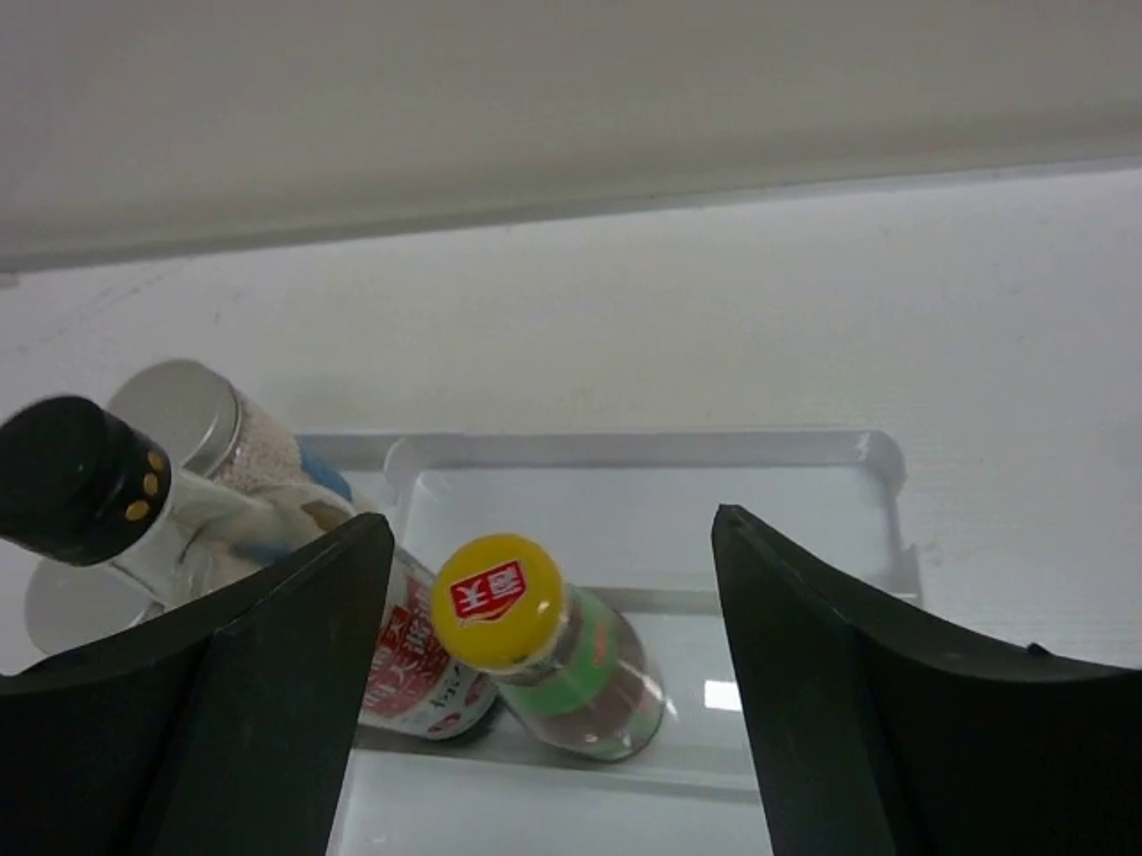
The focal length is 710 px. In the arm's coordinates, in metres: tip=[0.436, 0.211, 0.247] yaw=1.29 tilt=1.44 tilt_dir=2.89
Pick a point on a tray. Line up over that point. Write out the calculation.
Tray: pixel (620, 507)
Going straight down, the gripper lands at: (670, 714)
Error right in the picture ≈ -0.017 m
Error up in the picture ≈ 0.106 m
Picture right, in the arm's axes = (cos(yaw), sin(yaw)) = (cos(1.29), sin(1.29)) = (0.277, 0.961)
Picture up, in the arm's axes = (-sin(yaw), cos(yaw)) = (-0.961, 0.277)
Move = error right * picture right + error up * picture up = -0.017 * (0.277, 0.961) + 0.106 * (-0.961, 0.277) = (-0.107, 0.013) m
Goal = tip + move = (0.436, 0.211) + (-0.107, 0.013) = (0.329, 0.224) m
Distance to move = sqrt((-0.107)^2 + 0.013^2) = 0.108 m
Lined up to begin with (within 0.02 m)? 0.108 >= 0.02, so no
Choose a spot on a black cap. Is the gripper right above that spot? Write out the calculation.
Black cap: pixel (84, 482)
Going straight down, the gripper lands at: (670, 714)
Error right in the picture ≈ -0.091 m
Error up in the picture ≈ 0.006 m
Picture right, in the arm's axes = (cos(yaw), sin(yaw)) = (cos(1.29), sin(1.29)) = (0.277, 0.961)
Picture up, in the arm's axes = (-sin(yaw), cos(yaw)) = (-0.961, 0.277)
Move = error right * picture right + error up * picture up = -0.091 * (0.277, 0.961) + 0.006 * (-0.961, 0.277) = (-0.031, -0.086) m
Goal = tip + move = (0.436, 0.211) + (-0.031, -0.086) = (0.405, 0.125) m
Distance to move = sqrt((-0.031)^2 + (-0.086)^2) = 0.091 m
Lined up (within 0.02 m)? 0.091 >= 0.02, so no
